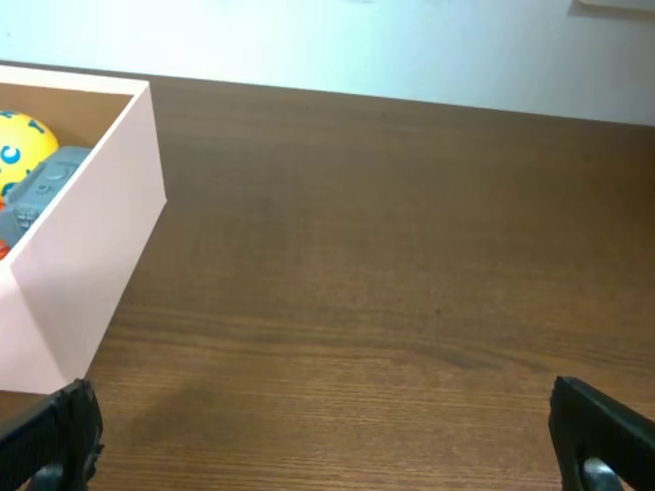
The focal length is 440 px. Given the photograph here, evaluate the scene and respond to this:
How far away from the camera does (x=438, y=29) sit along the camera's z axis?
549 mm

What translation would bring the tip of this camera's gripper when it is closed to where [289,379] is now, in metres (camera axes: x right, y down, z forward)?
(-0.019, 0.046, 0.168)

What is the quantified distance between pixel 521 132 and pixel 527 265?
26.7cm

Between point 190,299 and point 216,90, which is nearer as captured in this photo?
point 190,299

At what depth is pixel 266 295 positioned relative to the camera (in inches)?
12.22

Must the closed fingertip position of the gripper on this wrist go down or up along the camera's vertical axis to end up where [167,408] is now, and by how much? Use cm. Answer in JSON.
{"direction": "down", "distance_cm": 5.5}

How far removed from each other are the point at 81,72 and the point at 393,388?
1.782 feet

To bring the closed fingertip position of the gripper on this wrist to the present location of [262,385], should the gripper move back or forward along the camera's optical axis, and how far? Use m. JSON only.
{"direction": "forward", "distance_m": 0.163}

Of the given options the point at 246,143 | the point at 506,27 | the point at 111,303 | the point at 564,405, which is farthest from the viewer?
the point at 506,27

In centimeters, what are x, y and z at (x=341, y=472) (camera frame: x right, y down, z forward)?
(0.7, 11.7, 22.7)

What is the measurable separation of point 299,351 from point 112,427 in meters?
0.112

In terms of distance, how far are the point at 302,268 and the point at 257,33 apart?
1.163 ft

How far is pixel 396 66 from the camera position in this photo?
0.577 metres

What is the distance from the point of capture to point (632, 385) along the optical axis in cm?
29.4

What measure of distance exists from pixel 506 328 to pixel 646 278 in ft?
0.518

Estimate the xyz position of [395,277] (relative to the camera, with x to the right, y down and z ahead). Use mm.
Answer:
(51, 25, 342)

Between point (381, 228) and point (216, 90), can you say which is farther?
point (216, 90)

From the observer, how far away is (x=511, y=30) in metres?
0.552

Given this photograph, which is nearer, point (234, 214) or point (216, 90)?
point (234, 214)

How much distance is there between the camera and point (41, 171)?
26.5 cm

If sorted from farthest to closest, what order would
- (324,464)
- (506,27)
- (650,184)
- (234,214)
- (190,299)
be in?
(506,27), (650,184), (234,214), (190,299), (324,464)

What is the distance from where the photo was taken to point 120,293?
290mm

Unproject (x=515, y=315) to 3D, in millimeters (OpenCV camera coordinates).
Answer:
(137, 51, 327)

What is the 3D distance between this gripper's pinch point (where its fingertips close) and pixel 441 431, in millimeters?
185

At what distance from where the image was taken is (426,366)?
0.283m

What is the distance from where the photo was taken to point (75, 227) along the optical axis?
218 mm

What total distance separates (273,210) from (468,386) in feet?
0.686
